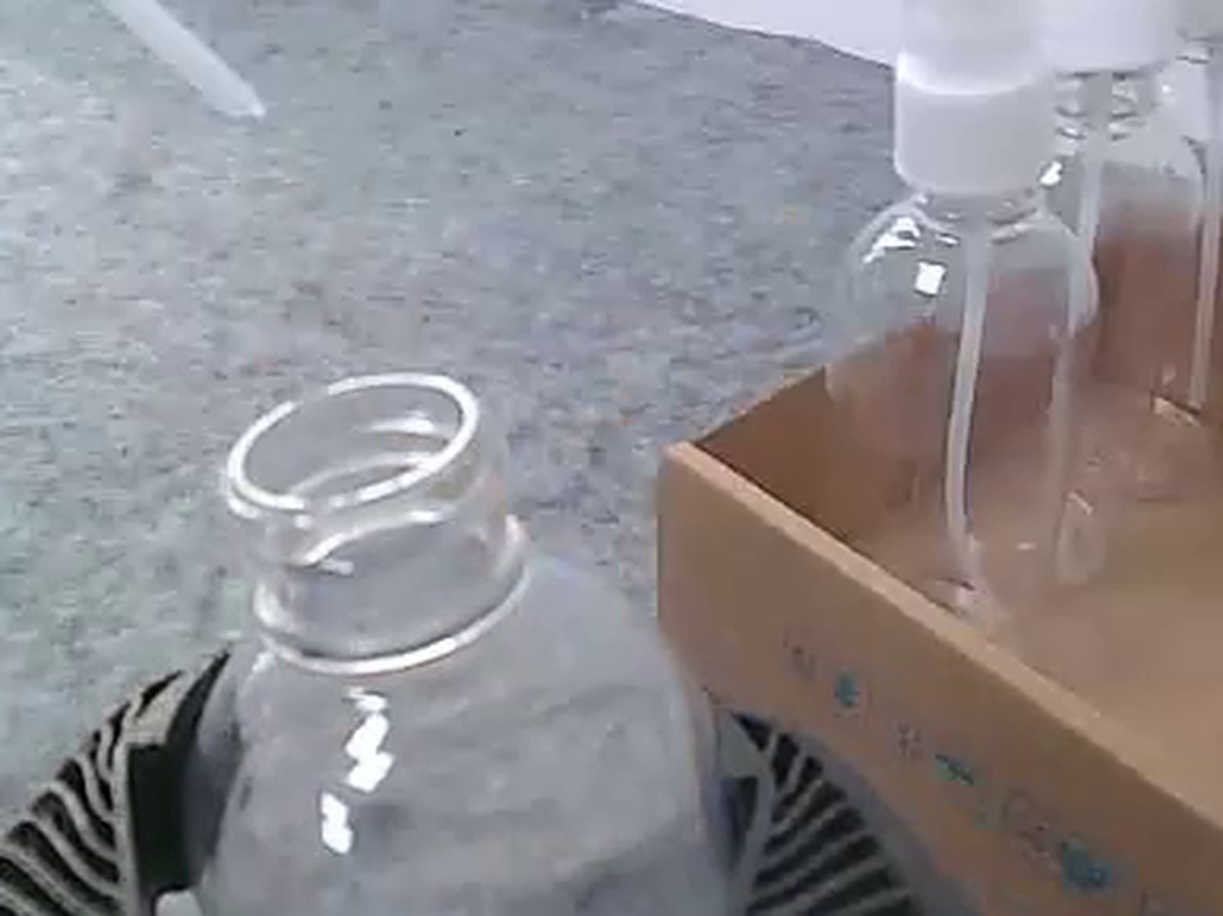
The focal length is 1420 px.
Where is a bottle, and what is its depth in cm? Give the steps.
Location: (456, 829)
Opposite edges: (191, 780), (709, 780)
Span in pixels = 709 - 191 = 518 px
Real span: about 4.2 cm
Depth = focal length * real span / span in pixels = 1420 * 4.2 / 518 = 11.5 cm
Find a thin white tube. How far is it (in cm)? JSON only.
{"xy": [118, 1], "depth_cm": 61.7}
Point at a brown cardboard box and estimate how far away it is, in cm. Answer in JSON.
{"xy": [1215, 797], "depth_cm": 19.6}
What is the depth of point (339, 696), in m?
0.110
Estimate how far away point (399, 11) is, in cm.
59.4
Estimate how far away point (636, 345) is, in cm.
39.1
